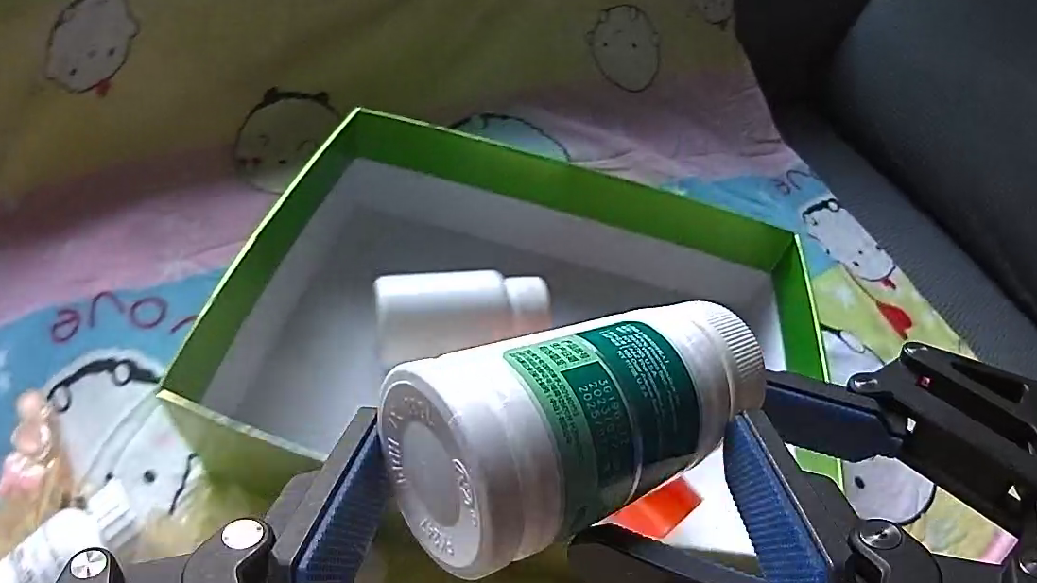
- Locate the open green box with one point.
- (x=474, y=163)
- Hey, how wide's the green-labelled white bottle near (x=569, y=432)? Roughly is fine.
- Just about 4 cm.
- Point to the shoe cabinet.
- I can't find the shoe cabinet in this picture.
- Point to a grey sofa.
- (x=1022, y=92)
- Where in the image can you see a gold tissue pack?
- I don't see any gold tissue pack in this image.
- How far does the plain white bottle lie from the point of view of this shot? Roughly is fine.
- Roughly 28 cm.
